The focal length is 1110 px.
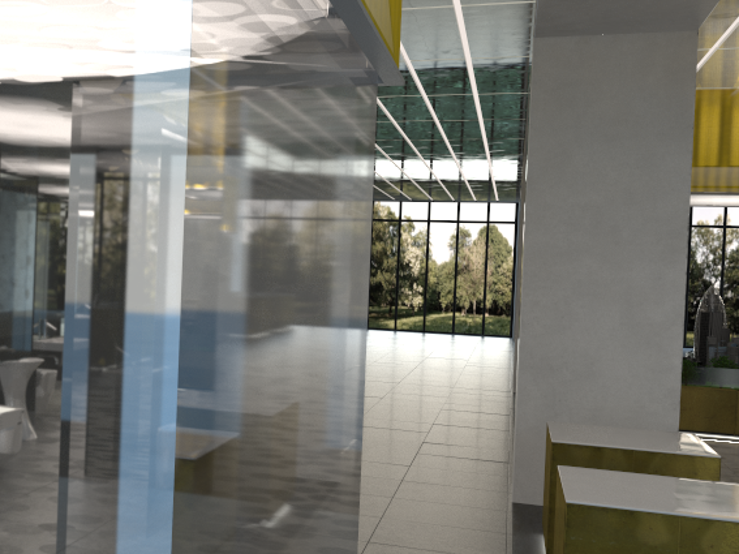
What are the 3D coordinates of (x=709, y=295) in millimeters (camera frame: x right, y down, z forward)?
(6448, 377, 26168)

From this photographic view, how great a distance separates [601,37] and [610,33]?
0.11 metres

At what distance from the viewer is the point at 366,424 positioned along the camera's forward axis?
66.0 ft

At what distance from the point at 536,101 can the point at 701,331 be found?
12632 mm

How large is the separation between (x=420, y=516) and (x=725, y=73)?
1044 cm

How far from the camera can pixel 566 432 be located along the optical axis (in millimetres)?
11783

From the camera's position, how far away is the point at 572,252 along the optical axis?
14117mm

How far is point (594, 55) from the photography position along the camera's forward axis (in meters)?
14.1

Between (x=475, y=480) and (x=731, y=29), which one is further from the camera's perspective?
(x=731, y=29)

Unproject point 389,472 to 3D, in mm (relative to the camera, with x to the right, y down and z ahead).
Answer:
(191, 2549, 15415)

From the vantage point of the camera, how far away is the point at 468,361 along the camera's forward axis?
3687 centimetres

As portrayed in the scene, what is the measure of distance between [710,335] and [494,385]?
215 inches

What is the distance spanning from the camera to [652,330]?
14033 millimetres

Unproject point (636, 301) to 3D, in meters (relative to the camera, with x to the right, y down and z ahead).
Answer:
(2.76, 0.28, 14.06)

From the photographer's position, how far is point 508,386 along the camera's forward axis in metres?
29.3

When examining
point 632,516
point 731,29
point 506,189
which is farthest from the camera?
point 506,189

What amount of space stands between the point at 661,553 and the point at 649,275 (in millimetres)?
6335

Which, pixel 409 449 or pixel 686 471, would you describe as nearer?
pixel 686 471

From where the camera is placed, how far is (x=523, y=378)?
14.2 metres

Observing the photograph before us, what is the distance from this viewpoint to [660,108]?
14.0 meters

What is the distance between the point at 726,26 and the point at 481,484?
6.63 m

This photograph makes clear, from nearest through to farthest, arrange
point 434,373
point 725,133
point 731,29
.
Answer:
point 731,29 < point 725,133 < point 434,373

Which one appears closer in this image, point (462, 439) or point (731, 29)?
point (731, 29)
